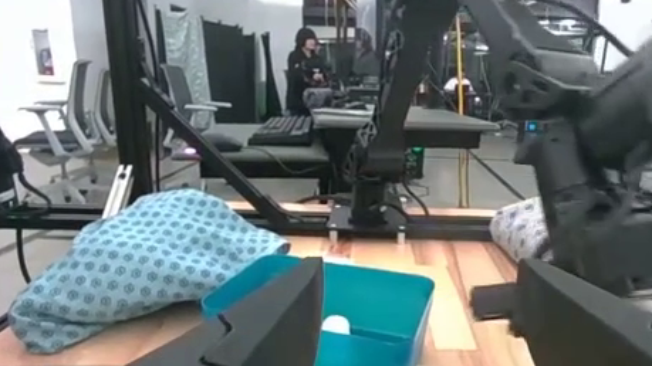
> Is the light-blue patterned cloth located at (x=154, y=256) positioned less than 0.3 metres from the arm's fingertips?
no
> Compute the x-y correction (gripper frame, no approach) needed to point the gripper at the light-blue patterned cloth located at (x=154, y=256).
0.242 metres left, then 0.161 metres down
